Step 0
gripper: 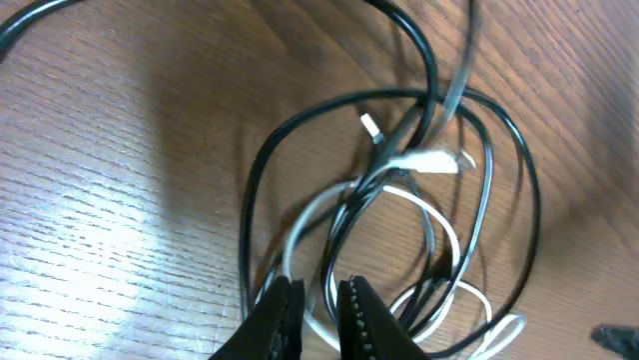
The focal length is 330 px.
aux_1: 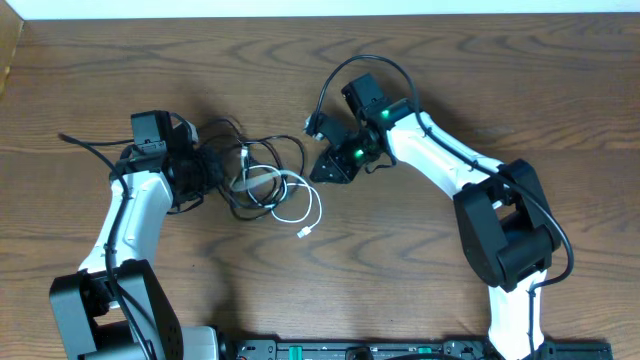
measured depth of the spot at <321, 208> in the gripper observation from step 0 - 6.7 inches
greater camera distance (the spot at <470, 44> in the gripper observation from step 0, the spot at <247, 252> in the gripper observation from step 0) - the spot at <470, 44> in the gripper observation from step 0
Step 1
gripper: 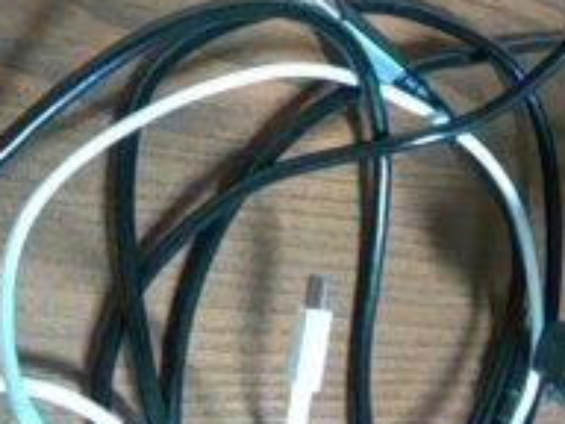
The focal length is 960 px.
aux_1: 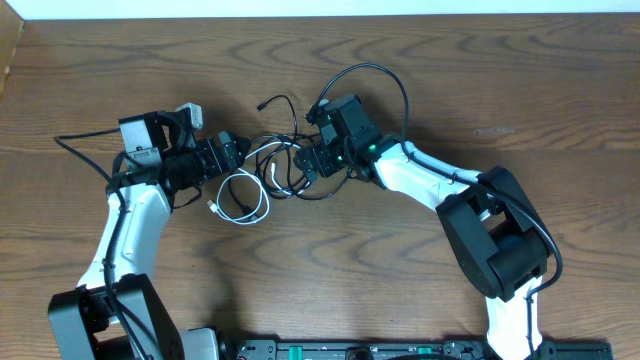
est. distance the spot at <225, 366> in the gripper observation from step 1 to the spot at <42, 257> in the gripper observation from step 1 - 2.0 inches
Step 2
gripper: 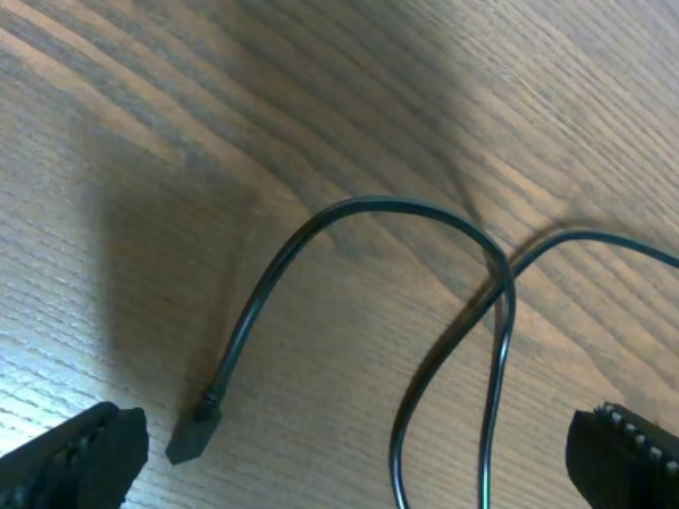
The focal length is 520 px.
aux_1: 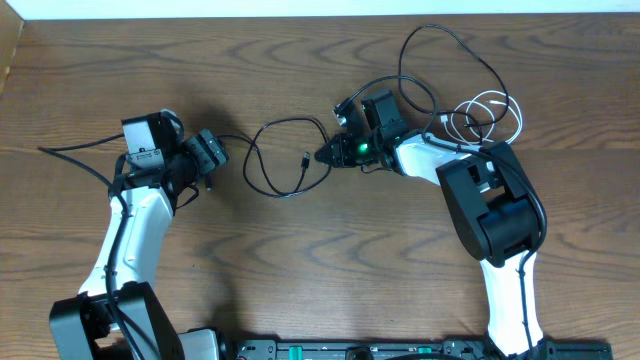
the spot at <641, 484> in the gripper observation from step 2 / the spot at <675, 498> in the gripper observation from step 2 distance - 0.3 inches
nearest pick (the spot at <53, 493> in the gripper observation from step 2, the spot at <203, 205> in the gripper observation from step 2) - the spot at <53, 493> in the gripper observation from step 2
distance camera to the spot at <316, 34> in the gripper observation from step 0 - 5.9 inches
